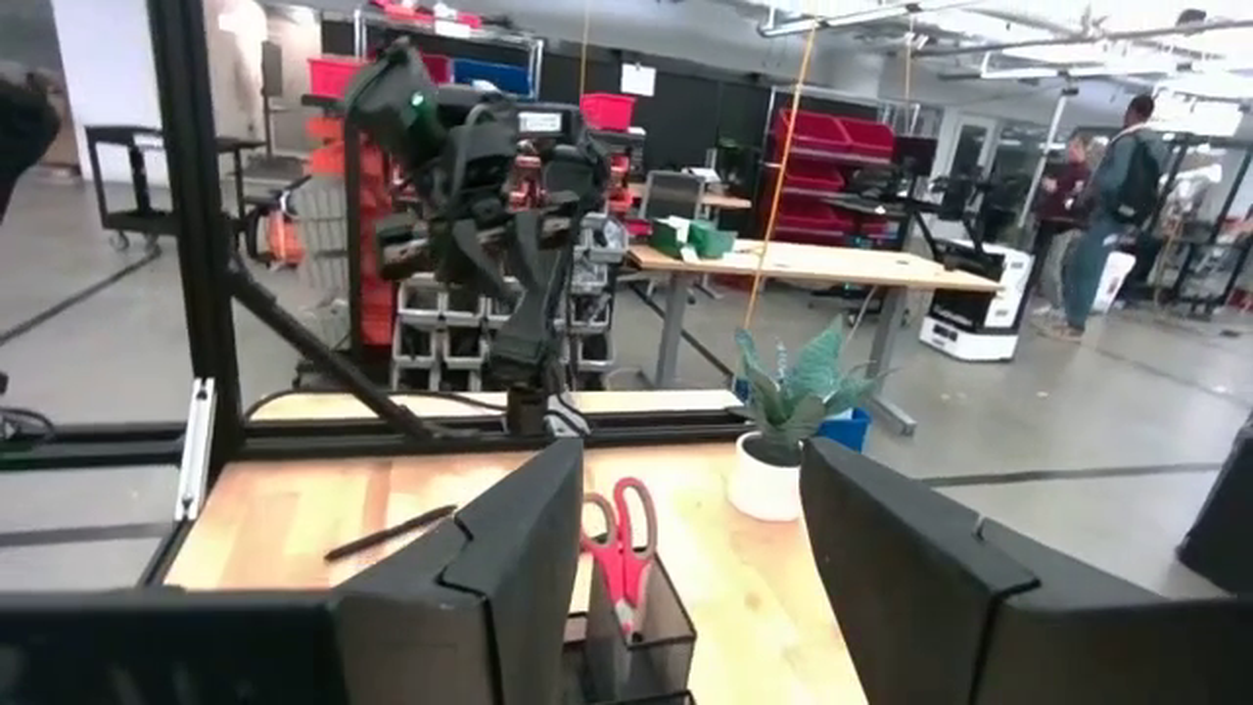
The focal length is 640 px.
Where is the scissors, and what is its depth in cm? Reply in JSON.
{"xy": [623, 561], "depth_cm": 51.0}
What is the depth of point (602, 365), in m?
2.575
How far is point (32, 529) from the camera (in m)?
0.604
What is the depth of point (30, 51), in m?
4.364
